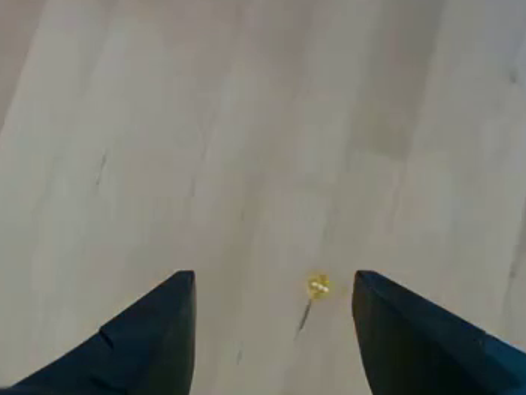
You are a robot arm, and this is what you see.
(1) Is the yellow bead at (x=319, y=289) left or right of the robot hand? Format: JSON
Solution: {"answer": "right"}
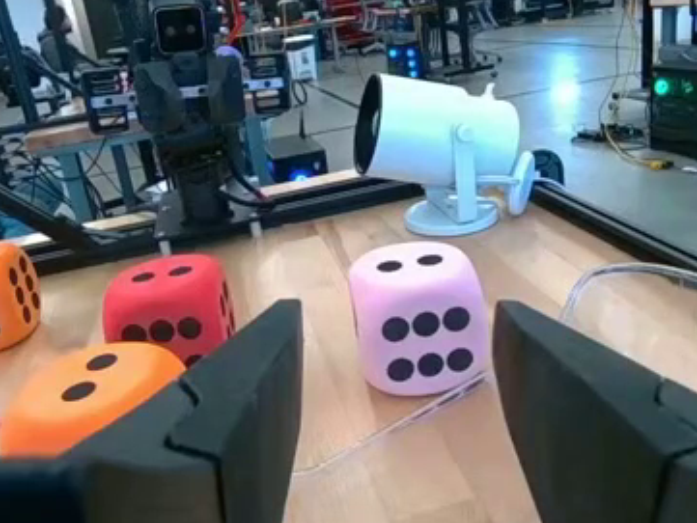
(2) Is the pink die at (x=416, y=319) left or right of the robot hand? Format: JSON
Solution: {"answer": "right"}
